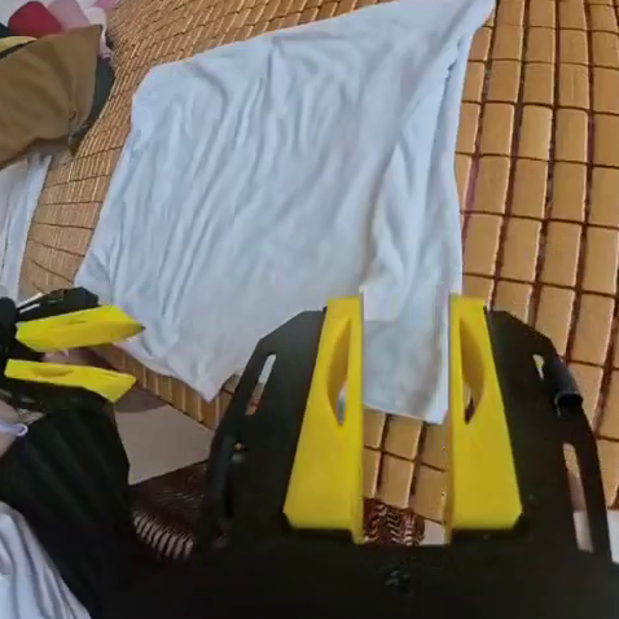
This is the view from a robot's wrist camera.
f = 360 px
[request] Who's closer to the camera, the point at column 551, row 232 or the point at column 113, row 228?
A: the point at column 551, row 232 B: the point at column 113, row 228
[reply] A
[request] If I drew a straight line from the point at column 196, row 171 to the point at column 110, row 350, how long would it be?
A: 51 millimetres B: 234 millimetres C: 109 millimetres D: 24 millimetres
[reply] B
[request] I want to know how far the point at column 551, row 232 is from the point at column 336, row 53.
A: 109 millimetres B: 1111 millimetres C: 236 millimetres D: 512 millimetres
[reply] C
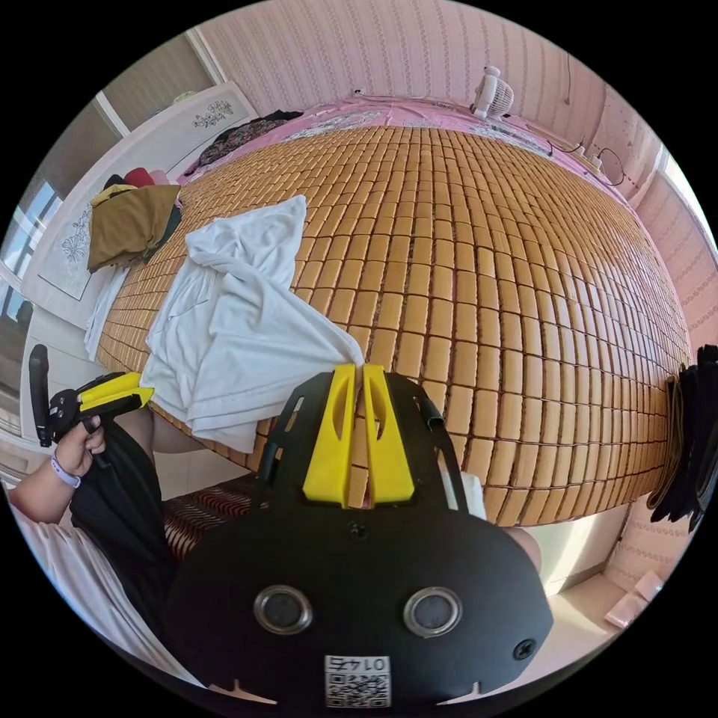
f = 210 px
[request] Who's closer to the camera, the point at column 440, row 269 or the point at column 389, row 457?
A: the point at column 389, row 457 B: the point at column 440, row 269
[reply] A
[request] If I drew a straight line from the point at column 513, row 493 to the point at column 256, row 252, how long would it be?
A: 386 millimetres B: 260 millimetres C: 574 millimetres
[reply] A
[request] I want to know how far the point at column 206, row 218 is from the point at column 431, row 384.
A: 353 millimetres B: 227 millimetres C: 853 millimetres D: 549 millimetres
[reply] D
